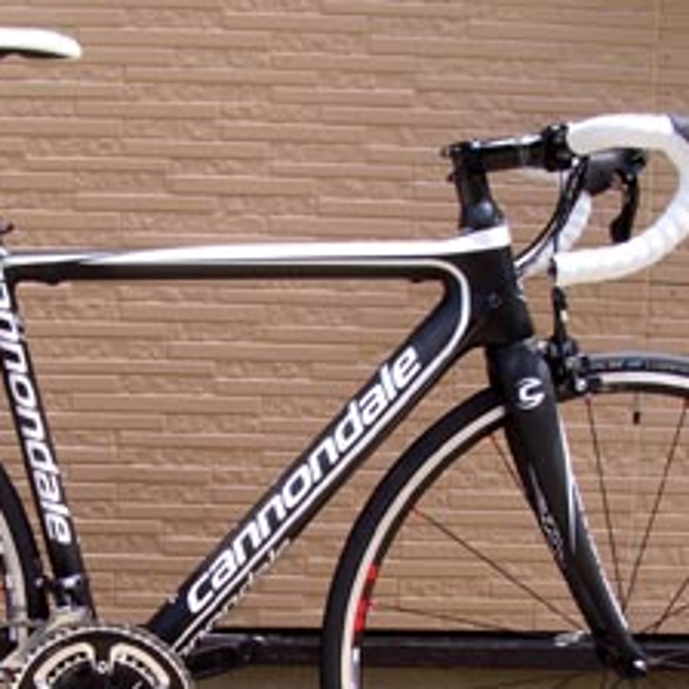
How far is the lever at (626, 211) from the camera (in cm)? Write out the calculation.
Opposite edges: (636, 167), (617, 244)
Physical span ≈ 9.6 cm
Span in pixels = √((636 - 617)² + (244 - 167)²) = 79 px
Focal length ≈ 1550 px
Distance = focal length × physical span / span in pixels = 1550 × 9.6 / 79 = 188.4 cm
